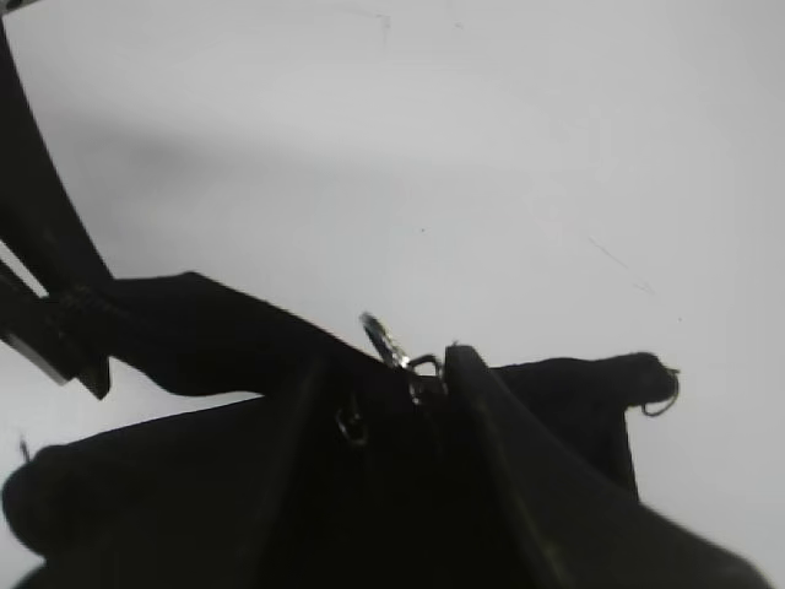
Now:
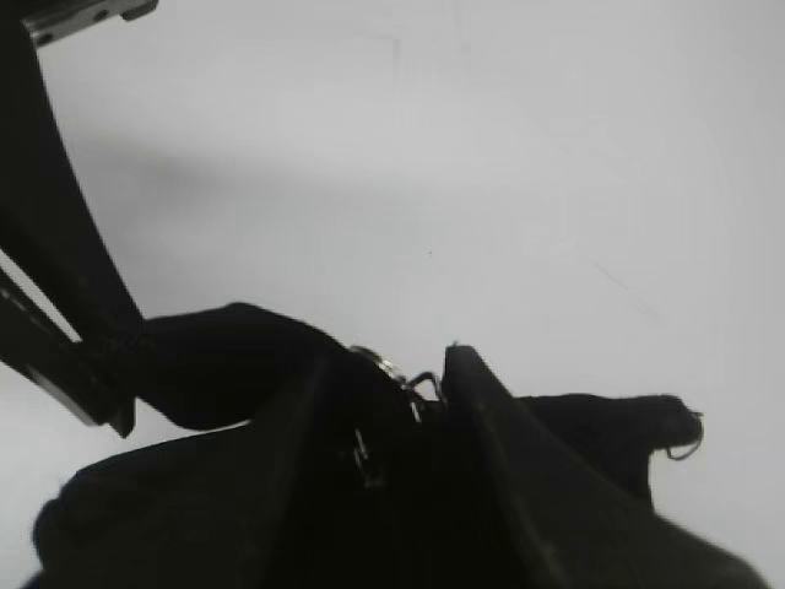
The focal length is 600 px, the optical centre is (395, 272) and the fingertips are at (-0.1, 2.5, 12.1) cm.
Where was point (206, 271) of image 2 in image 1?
[190, 245]
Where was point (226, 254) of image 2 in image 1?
[210, 229]
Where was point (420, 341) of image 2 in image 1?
[411, 314]
